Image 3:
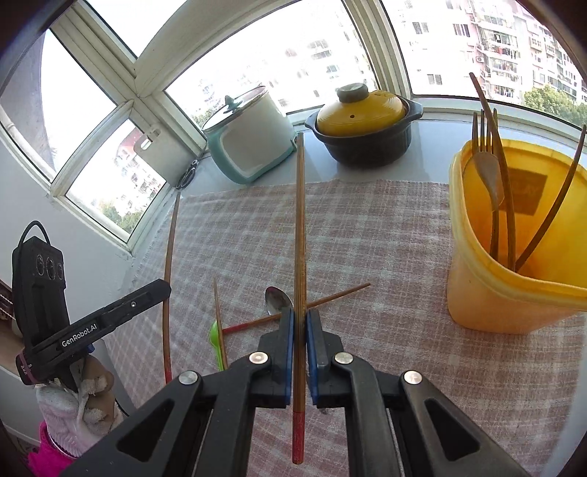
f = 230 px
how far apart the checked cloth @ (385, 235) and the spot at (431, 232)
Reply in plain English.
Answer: roughly 5.9 centimeters
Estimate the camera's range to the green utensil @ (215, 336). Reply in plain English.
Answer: Roughly 29.0 centimeters from the viewpoint.
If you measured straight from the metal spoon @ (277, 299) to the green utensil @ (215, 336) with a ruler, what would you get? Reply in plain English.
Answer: Roughly 11.1 centimeters.
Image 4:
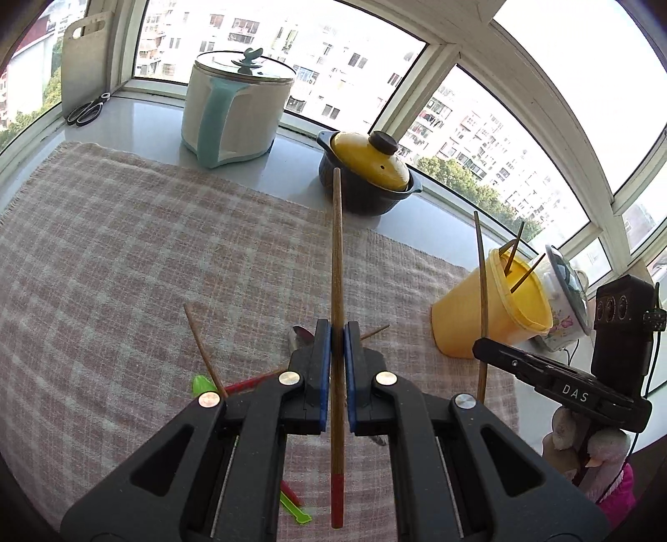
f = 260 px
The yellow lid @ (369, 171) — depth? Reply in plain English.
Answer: Roughly 35.4 centimeters from the viewpoint.
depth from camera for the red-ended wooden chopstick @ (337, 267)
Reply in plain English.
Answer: Looks like 14.1 centimeters.
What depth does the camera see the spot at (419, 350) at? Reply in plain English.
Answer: 31.7 centimeters from the camera.
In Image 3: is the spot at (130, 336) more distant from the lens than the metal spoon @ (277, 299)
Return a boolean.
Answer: True
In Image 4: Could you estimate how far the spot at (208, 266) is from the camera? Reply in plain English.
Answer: Its depth is about 25.6 centimeters.
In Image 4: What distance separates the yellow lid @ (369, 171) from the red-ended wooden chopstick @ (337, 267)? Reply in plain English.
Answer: 25.7 centimeters or so.
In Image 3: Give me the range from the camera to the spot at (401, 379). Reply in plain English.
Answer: 6.5 centimeters, roughly.
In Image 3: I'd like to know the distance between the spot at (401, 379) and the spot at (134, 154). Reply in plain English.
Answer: It comes to 88.1 centimeters.
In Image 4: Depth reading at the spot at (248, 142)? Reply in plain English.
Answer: It's 34.2 centimeters away.
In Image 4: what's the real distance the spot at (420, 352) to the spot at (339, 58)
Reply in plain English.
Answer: 54.2 centimeters or so.
